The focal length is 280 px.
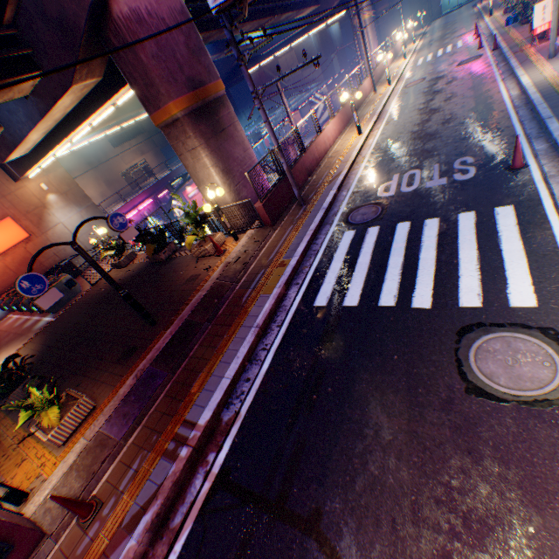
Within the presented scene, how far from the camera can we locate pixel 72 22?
26.8 feet

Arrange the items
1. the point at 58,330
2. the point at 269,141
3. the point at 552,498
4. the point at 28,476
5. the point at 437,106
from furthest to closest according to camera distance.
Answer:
the point at 269,141 → the point at 437,106 → the point at 58,330 → the point at 28,476 → the point at 552,498

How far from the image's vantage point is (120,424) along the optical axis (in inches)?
241

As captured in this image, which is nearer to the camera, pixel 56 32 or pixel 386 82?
pixel 56 32

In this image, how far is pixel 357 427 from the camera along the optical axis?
4.30 metres

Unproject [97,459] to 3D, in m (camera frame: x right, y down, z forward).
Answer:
(-3.68, 3.65, 5.65)

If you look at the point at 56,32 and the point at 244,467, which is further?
the point at 56,32

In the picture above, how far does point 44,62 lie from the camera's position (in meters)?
9.55

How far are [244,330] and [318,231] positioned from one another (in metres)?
4.44

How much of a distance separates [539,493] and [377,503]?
5.65 ft

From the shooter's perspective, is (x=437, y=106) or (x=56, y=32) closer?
(x=56, y=32)

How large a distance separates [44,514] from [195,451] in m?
3.04

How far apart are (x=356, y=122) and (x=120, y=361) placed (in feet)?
59.9

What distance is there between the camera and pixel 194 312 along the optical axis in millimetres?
8219

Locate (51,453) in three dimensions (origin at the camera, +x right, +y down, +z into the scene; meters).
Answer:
(-5.09, 3.90, 6.26)

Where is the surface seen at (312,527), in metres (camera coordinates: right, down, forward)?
(0.42, 3.22, 3.62)

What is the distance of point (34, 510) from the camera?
5203 millimetres

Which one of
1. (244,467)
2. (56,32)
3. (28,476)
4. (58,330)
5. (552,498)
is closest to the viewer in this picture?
(552,498)

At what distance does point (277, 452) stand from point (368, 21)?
4056cm

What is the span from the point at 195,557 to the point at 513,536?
156 inches

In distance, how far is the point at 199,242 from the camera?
11.4m

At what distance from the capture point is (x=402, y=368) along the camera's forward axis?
4.70 meters

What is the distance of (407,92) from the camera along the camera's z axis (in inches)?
744
